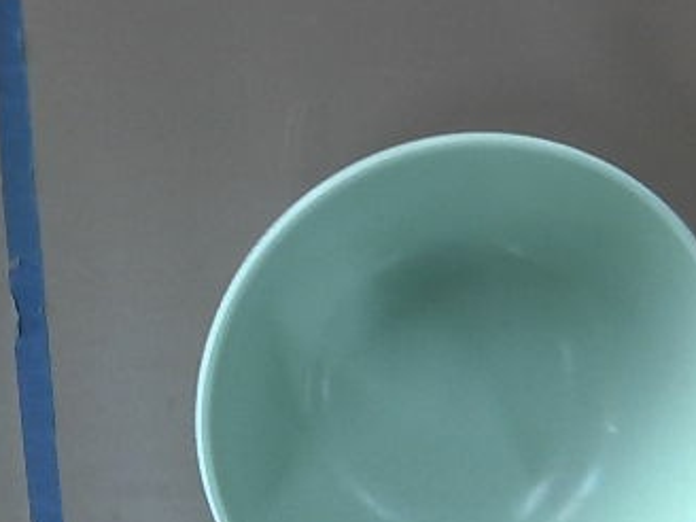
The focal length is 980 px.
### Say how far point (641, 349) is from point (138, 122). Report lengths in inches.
7.0 inches

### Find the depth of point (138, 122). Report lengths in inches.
13.2 inches

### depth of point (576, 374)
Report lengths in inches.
12.2 inches

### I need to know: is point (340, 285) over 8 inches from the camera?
yes

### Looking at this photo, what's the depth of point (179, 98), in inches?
13.1 inches

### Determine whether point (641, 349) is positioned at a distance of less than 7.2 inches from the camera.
no

